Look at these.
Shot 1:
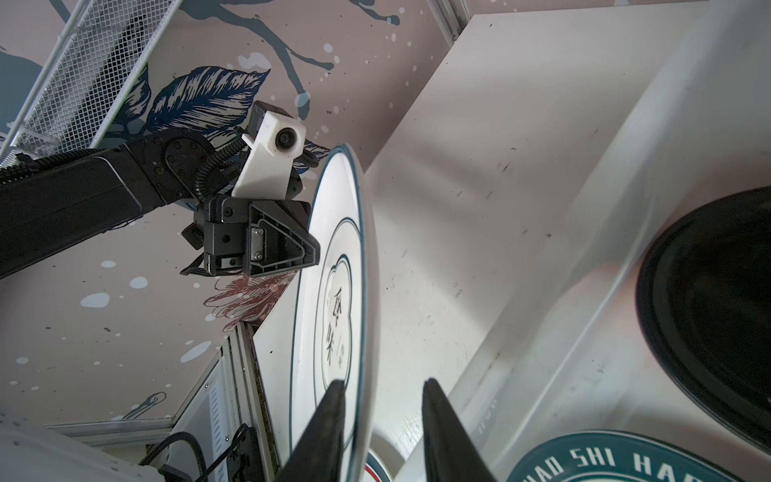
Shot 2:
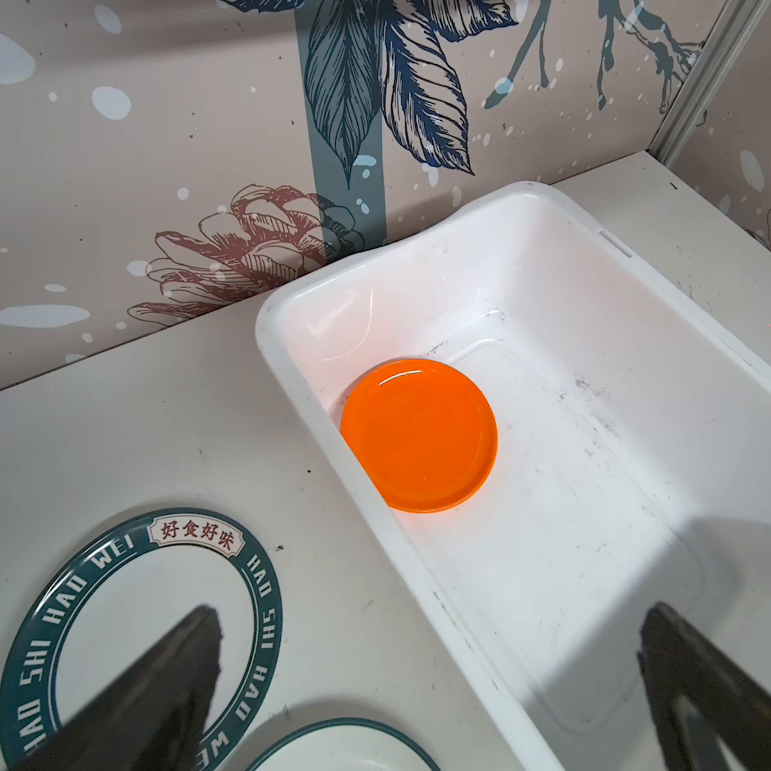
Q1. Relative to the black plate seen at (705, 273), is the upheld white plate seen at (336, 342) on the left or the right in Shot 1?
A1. left

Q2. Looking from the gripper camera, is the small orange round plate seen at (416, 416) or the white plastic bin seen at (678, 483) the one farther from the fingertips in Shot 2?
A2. the white plastic bin

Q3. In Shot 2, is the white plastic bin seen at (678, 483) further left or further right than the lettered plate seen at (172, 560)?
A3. right

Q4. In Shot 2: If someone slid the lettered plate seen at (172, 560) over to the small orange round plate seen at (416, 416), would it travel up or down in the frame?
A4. up

